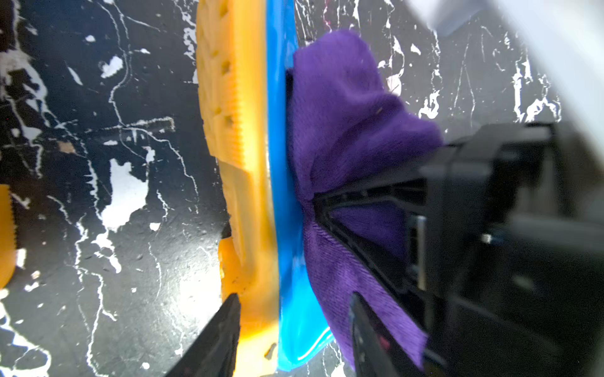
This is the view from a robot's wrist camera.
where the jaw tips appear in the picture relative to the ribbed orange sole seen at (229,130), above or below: below
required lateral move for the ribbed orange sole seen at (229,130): left
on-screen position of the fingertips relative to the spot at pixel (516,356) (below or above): above
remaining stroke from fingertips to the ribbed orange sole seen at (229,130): 2.1 cm
